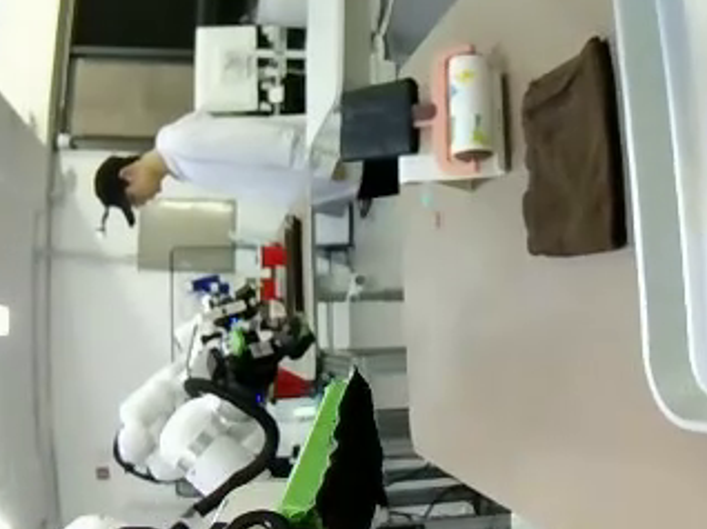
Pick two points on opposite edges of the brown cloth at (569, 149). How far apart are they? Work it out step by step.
Physical span ≈ 15.9 cm
Endpoints: (563, 63), (578, 254)
Apparent span = √((578 - 563)² + (254 - 63)²) = 192 px
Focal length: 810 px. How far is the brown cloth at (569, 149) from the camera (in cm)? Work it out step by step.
Distance from the camera = focal length · physical span / apparent span = 810 · 15.9 / 192 = 67.1 cm
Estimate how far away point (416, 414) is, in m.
1.140
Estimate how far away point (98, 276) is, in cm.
597.6
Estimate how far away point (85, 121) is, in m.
6.601
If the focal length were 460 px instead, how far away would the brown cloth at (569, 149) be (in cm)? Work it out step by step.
Distance from the camera = focal length · physical span / apparent span = 460 · 15.9 / 192 = 38.1 cm
